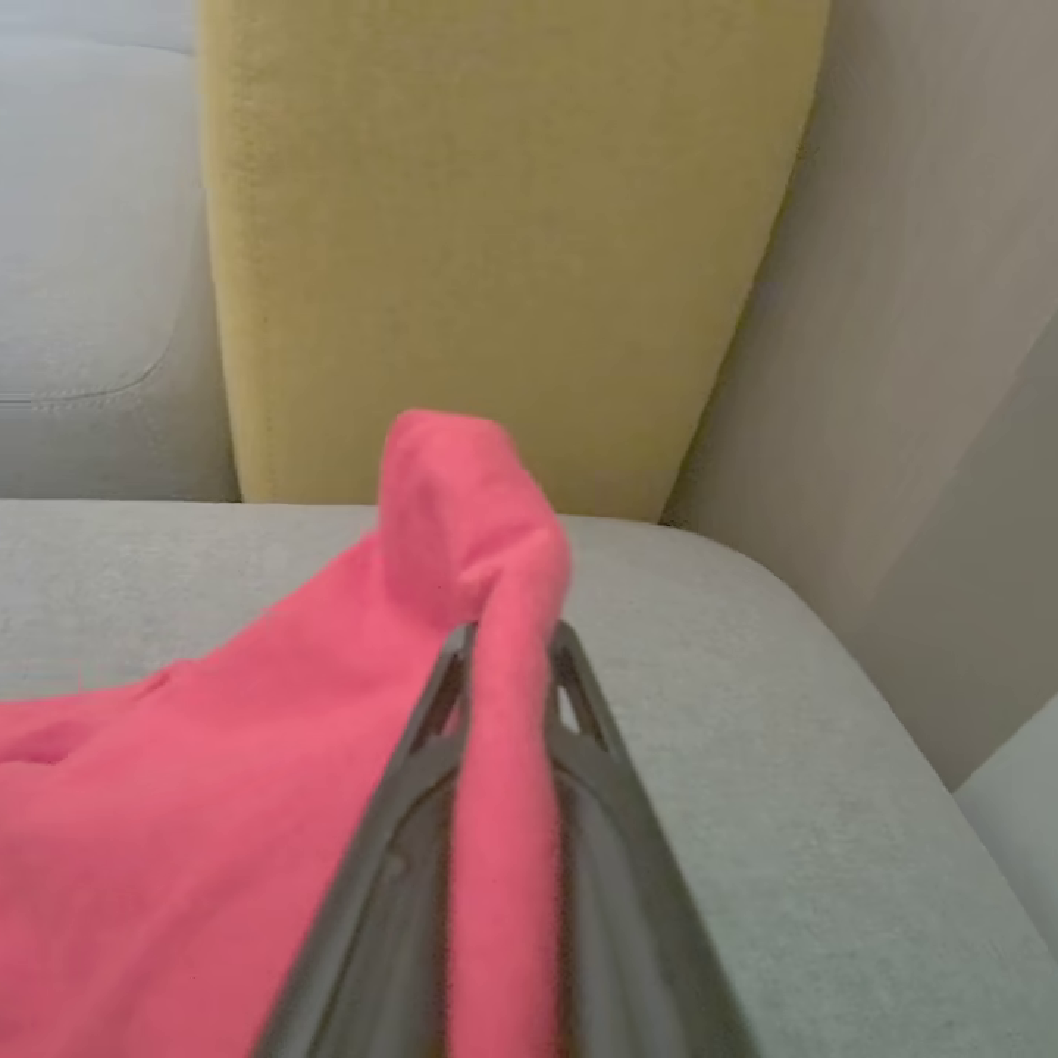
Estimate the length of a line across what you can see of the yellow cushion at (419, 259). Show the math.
Actual size ≈ 29.5 cm
Edge pixels: (213, 259), (758, 259)
Apparent size = 758 - 213 = 545 px
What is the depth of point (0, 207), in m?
0.54
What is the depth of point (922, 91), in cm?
33.3
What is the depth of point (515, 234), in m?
0.36
